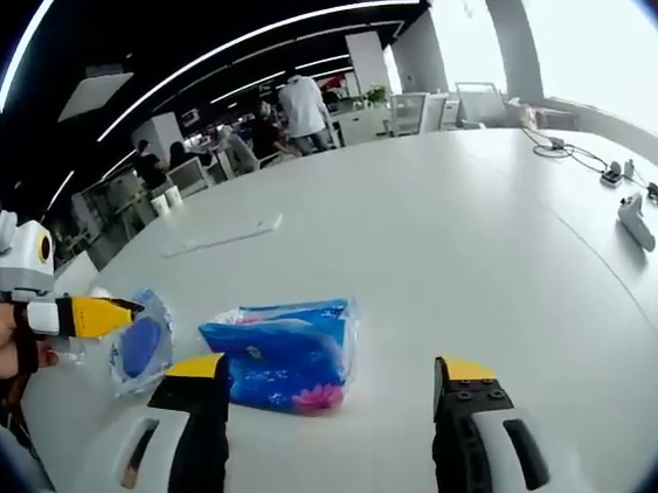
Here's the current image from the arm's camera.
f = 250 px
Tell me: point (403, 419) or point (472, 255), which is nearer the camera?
point (403, 419)
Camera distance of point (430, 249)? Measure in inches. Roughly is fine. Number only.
11
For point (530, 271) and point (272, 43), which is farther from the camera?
point (272, 43)
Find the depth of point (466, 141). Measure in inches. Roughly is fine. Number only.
25
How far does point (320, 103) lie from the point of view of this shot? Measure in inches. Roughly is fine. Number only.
86
